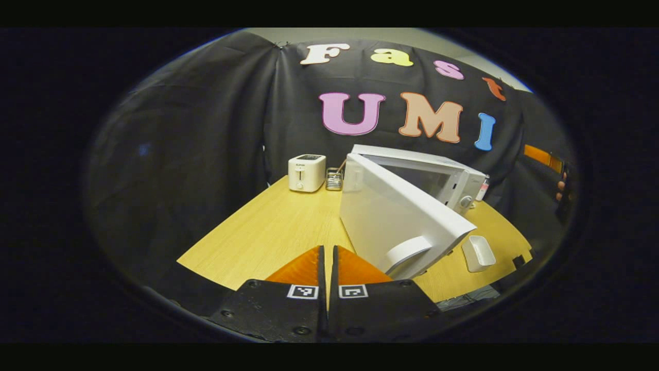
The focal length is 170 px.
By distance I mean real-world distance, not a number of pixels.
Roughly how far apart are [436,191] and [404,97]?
52.2 cm

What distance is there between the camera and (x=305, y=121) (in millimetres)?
751

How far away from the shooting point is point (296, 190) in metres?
0.65

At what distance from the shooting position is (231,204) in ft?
2.30

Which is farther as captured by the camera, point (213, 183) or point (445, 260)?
point (213, 183)

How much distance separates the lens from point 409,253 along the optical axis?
13.0cm

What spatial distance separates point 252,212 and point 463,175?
0.62m

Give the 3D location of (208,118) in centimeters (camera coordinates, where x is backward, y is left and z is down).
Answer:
(-45.9, 47.7, -31.1)

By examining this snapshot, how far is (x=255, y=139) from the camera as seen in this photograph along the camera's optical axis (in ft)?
2.46

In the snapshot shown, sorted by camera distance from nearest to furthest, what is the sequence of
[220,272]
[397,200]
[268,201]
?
[397,200]
[220,272]
[268,201]

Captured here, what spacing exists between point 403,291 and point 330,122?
793 millimetres

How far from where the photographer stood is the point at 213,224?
602 mm

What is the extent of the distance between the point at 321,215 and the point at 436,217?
0.39 meters

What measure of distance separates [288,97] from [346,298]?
2.898 feet

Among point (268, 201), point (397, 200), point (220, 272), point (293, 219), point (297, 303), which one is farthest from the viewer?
point (268, 201)

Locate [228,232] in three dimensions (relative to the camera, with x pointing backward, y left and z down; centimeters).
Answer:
(-35.3, 26.1, 13.0)

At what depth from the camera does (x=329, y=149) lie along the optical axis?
2.634 feet

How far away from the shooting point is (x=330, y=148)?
2.623ft

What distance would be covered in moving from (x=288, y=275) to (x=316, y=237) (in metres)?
0.30

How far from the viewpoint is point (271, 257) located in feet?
0.98

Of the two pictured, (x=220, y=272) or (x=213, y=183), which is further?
(x=213, y=183)

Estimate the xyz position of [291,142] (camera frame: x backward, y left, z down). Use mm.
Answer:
(-814, 203, -273)

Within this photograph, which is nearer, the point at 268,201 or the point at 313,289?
the point at 313,289
